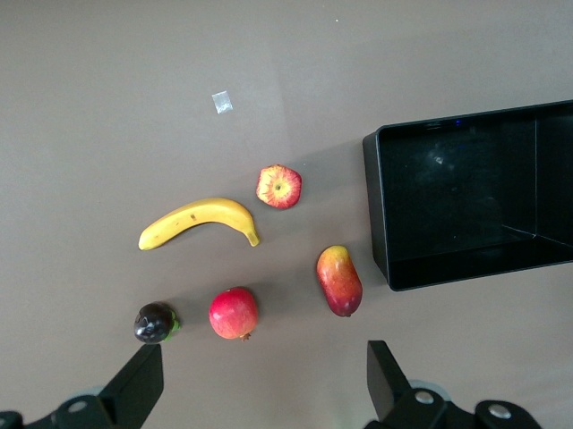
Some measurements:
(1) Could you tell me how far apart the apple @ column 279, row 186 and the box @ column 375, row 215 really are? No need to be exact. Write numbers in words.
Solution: Sixteen centimetres
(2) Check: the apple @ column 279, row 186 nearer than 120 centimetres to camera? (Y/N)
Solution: Y
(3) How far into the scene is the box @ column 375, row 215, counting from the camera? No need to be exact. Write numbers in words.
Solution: Fifty-five centimetres
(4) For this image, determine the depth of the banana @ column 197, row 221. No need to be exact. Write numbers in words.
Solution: Fifty-three centimetres
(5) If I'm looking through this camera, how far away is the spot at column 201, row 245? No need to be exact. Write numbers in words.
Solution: Fifty-eight centimetres
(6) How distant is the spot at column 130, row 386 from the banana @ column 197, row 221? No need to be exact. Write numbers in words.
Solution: Forty-three centimetres
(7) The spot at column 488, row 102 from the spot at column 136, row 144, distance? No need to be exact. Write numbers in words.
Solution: Fifty-seven centimetres
